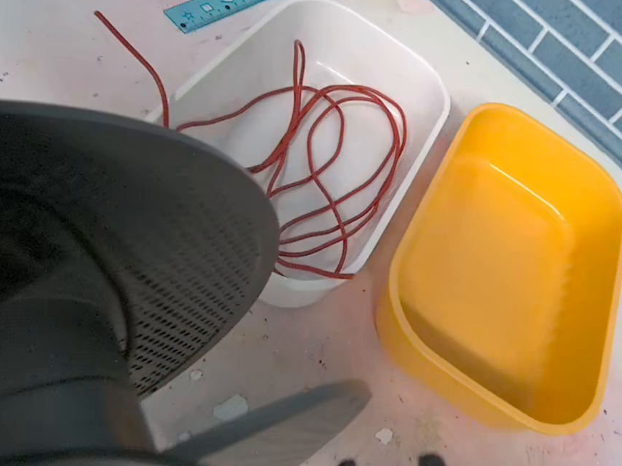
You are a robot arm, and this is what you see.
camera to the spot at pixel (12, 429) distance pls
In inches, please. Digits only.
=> 4.8
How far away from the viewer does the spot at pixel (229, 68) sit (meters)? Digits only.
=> 0.377
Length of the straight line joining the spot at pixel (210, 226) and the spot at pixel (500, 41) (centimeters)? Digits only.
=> 54.6
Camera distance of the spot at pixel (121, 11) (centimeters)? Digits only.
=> 45.1
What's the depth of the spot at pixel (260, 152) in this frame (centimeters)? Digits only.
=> 41.0
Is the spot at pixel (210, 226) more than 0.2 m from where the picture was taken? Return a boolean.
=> False
